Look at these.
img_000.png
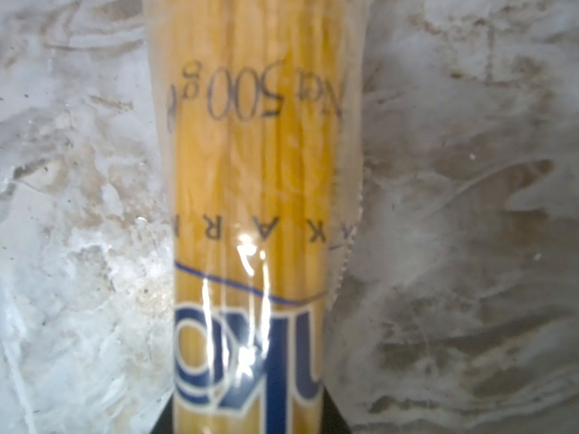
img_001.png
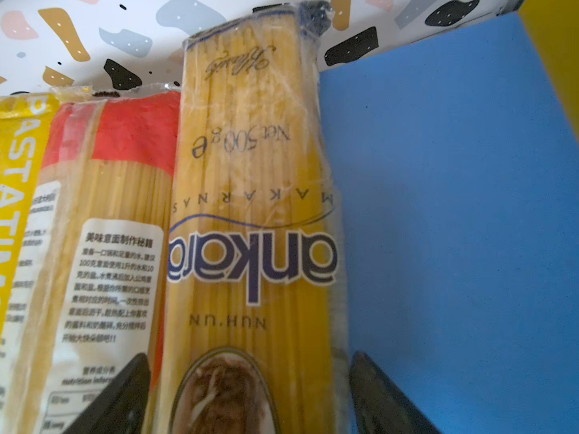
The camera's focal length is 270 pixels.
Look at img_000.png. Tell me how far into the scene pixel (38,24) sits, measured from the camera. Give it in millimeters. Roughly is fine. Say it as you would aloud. ninety-four millimetres
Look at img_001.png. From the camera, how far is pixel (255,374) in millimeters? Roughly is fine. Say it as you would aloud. eighty-eight millimetres
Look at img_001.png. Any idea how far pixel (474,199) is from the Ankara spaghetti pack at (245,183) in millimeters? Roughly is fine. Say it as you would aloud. ninety-one millimetres
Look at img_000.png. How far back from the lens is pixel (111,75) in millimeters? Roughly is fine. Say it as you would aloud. ninety-seven millimetres
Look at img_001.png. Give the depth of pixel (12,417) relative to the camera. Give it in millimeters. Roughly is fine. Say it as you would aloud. eighty-four millimetres
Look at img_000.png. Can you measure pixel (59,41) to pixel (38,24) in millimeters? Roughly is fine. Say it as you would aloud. twelve millimetres
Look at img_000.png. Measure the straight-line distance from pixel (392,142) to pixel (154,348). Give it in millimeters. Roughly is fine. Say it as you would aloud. one hundred seventeen millimetres
